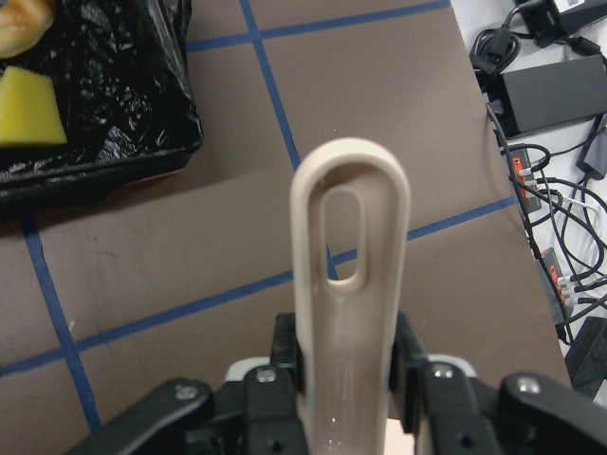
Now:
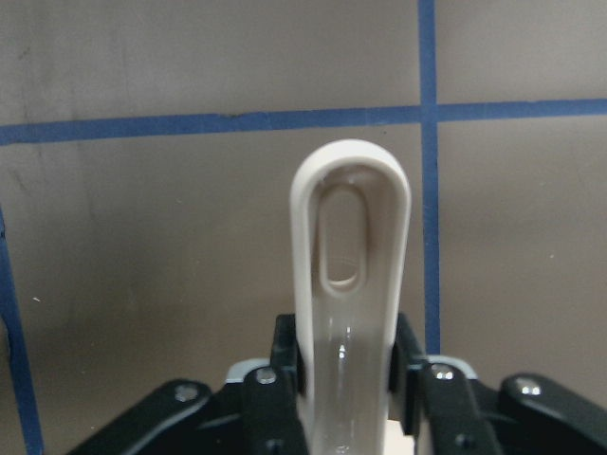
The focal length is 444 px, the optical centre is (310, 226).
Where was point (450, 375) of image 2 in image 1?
on the gripper
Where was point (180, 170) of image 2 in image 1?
[194, 337]
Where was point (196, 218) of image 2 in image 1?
[209, 363]
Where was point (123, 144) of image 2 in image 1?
[158, 332]
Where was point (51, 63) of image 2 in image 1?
[110, 298]
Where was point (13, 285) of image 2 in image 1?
hidden
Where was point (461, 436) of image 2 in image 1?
on the gripper
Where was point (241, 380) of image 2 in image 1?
on the gripper
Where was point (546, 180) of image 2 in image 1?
[407, 281]
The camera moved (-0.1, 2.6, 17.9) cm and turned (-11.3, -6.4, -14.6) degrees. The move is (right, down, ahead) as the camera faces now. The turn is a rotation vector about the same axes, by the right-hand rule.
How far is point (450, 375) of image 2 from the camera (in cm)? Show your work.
In image 1: it moves with the camera, so can't triangulate
Depth by eye ≈ 10.7 cm
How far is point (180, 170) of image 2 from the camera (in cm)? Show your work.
In image 1: (194, 337)
Lens distortion: small
Corrected for the turn = (194, 337) rotated by (11.3, 6.4, 14.6) degrees = (235, 222)
Disparity in x = 235 − 180 = 55 px
Pixels from centre = 235 − 310 = -75 px
Depth = (focal length × move right − pixels from centre × move ahead) ÷ disparity = (444 × (-0.1) − (-75) × 17.9) ÷ 55 = (-44.4 − (-1342.5)) ÷ 55 = 1298.1 ÷ 55 = 23.6 cm
